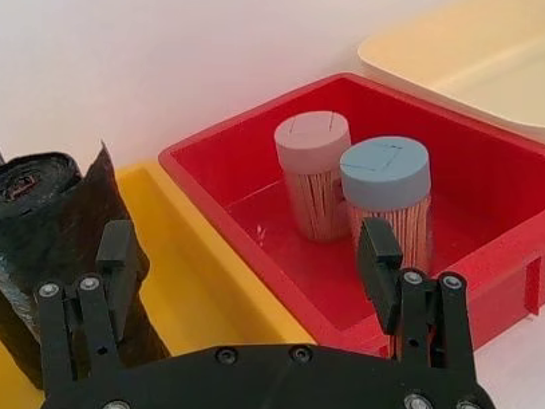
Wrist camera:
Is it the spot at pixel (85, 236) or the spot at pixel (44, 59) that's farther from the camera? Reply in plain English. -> The spot at pixel (44, 59) is farther.
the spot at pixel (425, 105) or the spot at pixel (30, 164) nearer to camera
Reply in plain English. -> The spot at pixel (30, 164) sits closer.
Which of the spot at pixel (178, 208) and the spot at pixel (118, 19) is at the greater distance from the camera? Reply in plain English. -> The spot at pixel (118, 19) is further away.
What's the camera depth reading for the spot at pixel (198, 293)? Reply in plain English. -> The depth is 39.2 cm.
